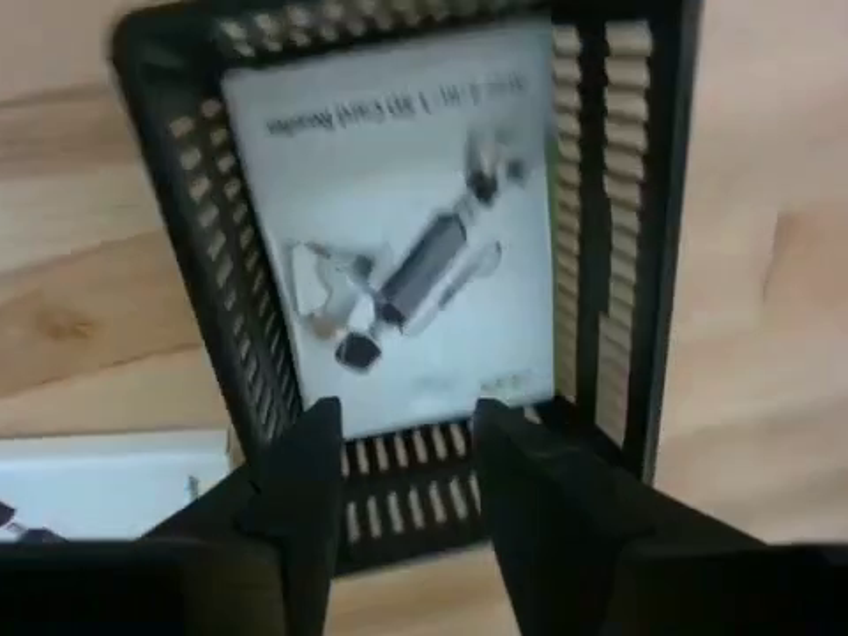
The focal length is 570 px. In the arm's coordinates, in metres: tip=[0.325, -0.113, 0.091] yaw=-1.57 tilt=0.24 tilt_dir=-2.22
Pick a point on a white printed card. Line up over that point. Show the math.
White printed card: at (396, 230)
Going straight down, the gripper lands at: (328, 233)
Error right in the image ≈ 0.025 m
Error up in the image ≈ -0.001 m
Image right, in the arm's axes = (cos(yaw), sin(yaw)) = (cos(-1.57), sin(-1.57)) = (0.001, -1.000)
Image up, in the arm's axes = (-sin(yaw), cos(yaw)) = (1.000, 0.001)
Move = error right × image right + error up × image up = 0.025 × (0.001, -1.000) + (-0.001) × (1.000, 0.001) = (-0.001, -0.025) m
Target = tip + move = (0.325, -0.113) + (-0.001, -0.025) = (0.324, -0.138) m
Length of the move = √((-0.001)² + (-0.025)²) = 0.025 m
Lined up before the move (within 0.02 m)? 0.025 ≥ 0.02, so no
